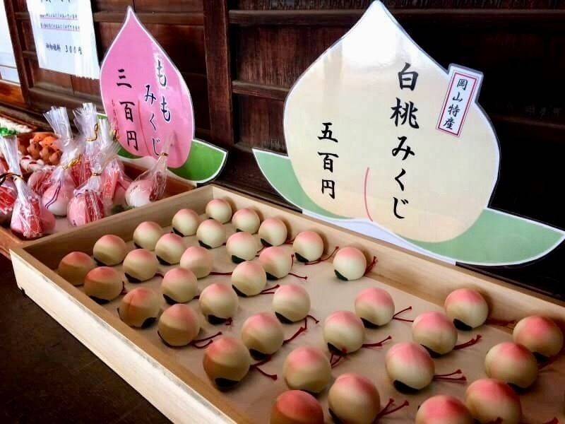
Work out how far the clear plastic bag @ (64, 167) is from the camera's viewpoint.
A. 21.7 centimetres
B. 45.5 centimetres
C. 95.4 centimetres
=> C. 95.4 centimetres
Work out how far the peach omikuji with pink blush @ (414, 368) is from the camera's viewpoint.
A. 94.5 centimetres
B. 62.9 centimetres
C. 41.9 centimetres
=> B. 62.9 centimetres
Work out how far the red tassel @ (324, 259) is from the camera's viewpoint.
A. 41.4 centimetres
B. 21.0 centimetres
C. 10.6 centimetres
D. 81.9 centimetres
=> D. 81.9 centimetres
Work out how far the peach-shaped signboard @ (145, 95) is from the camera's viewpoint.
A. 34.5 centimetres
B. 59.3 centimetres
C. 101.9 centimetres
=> C. 101.9 centimetres
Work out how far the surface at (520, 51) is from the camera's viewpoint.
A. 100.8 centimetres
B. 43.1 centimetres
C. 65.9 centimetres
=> C. 65.9 centimetres
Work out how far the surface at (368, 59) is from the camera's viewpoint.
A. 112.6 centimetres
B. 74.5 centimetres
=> B. 74.5 centimetres
